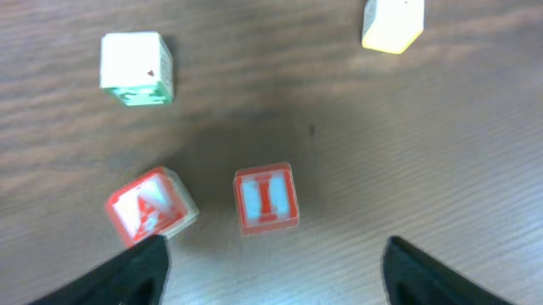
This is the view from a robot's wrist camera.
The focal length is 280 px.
Input: What width must the gripper clear to close on the red-edged block at x=268, y=213 (millimetres)? Just the number.
Output: 30
Input: please estimate depth for the red-edged block at x=268, y=213
I need it in millimetres. Just the number.
Output: 139
